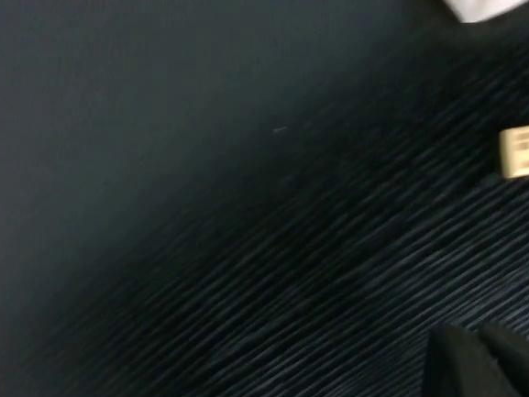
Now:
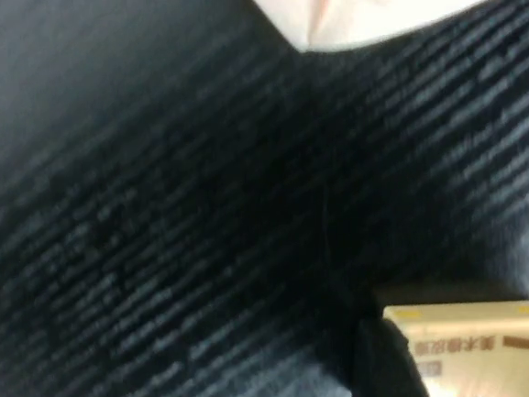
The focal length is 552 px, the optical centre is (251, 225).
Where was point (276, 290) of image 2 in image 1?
[436, 150]
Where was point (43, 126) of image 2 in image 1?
[328, 82]
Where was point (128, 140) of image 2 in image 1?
[366, 85]
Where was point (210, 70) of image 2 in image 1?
[403, 52]
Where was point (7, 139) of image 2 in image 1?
[313, 89]
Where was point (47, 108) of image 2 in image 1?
[330, 74]
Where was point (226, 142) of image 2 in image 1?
[411, 82]
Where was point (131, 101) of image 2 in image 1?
[367, 68]
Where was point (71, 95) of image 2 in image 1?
[341, 68]
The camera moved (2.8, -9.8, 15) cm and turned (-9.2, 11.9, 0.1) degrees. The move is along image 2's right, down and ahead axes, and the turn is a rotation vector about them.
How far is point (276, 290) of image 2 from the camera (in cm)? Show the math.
Match in image 1: (436, 150)
Lens distortion: small
Corrected for the turn = (436, 150) rotated by (9.2, -11.9, -0.1) degrees = (319, 62)
Shift in y = 62 − 290 = -228 px
Pixels from centre = 62 − 225 = -163 px
Depth = (focal length × move down − pixels from centre × move ahead) ÷ shift = (552 × (-9.8) − (-163) × 15) ÷ (-228) = (-5409.6 − (-2445)) ÷ (-228) = -2964.6 ÷ (-228) = 13.0 cm
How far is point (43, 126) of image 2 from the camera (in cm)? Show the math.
Match in image 1: (328, 82)
Lens distortion: small
Corrected for the turn = (328, 82) rotated by (9.2, -11.9, -0.1) degrees = (213, -16)
Shift in x = 213 − 43 = 170 px
Pixels from centre = 213 − 251 = -38 px
Depth = (focal length × move right − pixels from centre × move ahead) ÷ shift = (552 × 2.8 − (-38) × 15) ÷ 170 = (1545.6 − (-570)) ÷ 170 = 2115.6 ÷ 170 = 12.4 cm
